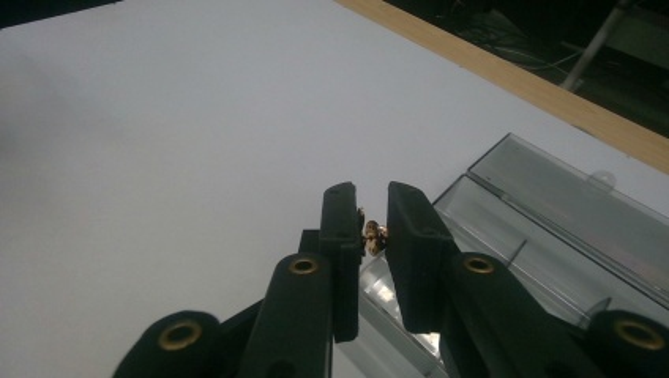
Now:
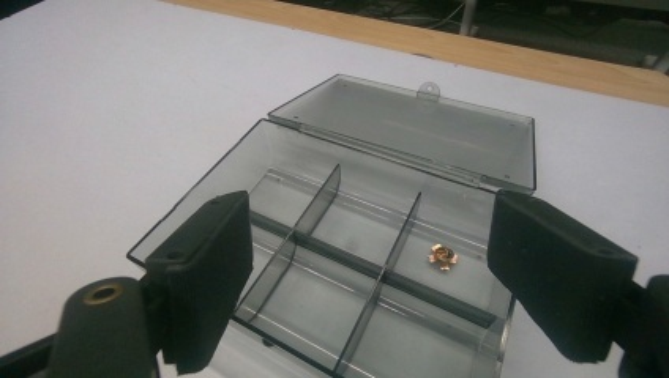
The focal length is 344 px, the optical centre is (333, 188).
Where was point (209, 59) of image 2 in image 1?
[378, 77]
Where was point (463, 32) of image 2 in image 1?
[567, 83]
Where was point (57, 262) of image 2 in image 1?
[245, 246]
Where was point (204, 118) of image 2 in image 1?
[375, 140]
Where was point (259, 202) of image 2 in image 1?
hidden
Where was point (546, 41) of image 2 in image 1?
[654, 116]
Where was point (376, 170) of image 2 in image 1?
[565, 259]
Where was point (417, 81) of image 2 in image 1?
[587, 163]
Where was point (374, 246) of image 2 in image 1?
hidden
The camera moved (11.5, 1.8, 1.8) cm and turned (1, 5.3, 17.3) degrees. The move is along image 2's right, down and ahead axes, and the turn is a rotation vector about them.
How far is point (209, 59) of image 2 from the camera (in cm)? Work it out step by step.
Match in image 1: (378, 77)
Lens distortion: small
Without the rotation = (378, 77) rotated by (-1, -5.3, -17.3) degrees = (313, 80)
Shift in x = 313 - 209 = 104 px
Pixels from centre = 313 - 333 = -20 px
Depth = (focal length * move right - pixels from centre * move ahead) / shift = (344 * 11.5 - (-20) * 1.8) / 104 = (3956 - (-36)) / 104 = 3992 / 104 = 38.4 cm
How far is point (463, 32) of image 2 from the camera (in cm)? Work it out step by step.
Match in image 1: (567, 83)
Lens distortion: small
Without the rotation = (567, 83) rotated by (-1, -5.3, -17.3) degrees = (485, 38)
Shift in x = 485 - 463 = 22 px
Pixels from centre = 485 - 333 = 152 px
Depth = (focal length * move right - pixels from centre * move ahead) / shift = (344 * 11.5 - 152 * 1.8) / 22 = (3956 - 273.6) / 22 = 3682.4 / 22 = 167.4 cm
